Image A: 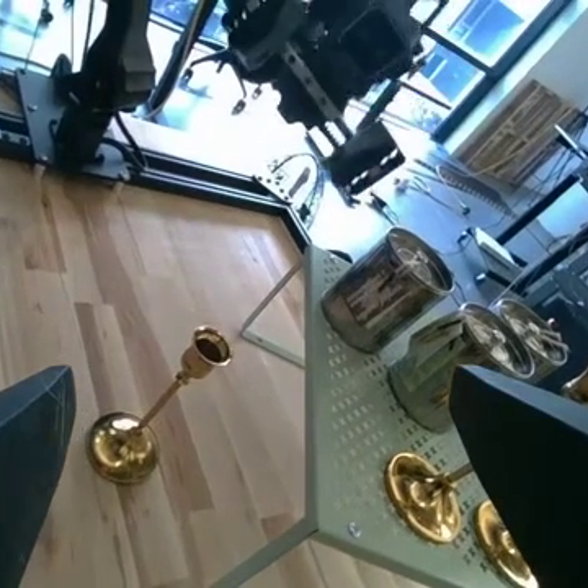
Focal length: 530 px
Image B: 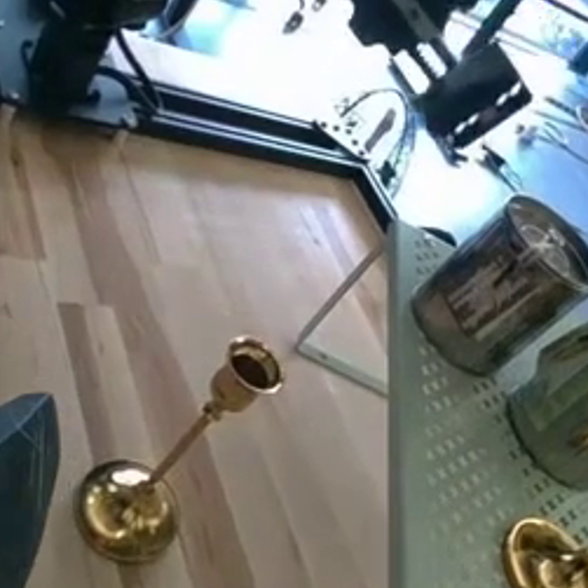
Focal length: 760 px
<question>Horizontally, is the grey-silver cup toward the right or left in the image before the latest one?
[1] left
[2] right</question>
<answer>2</answer>
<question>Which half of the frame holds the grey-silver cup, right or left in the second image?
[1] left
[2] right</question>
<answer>2</answer>
